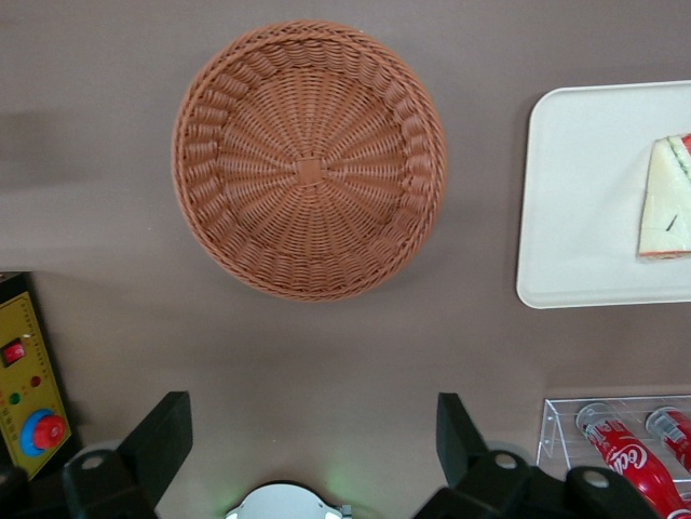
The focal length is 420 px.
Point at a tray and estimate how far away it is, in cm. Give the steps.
Position in the image: (571, 194)
Edges: (603, 87), (603, 305)
Size in pixels = 305 - 87 = 218 px
Real size ~ 26.9 cm
Depth = focal length * real size / size in pixels = 420 * 26.9 / 218 = 51.8 cm
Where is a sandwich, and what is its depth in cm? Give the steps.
Position in the image: (666, 200)
Edges: (664, 137), (664, 257)
Size in pixels = 257 - 137 = 120 px
Real size ~ 14.8 cm
Depth = focal length * real size / size in pixels = 420 * 14.8 / 120 = 51.8 cm
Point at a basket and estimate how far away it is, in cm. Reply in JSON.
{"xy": [310, 158], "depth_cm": 47.8}
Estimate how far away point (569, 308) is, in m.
0.55
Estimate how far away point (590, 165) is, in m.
0.49
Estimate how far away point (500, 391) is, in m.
0.59
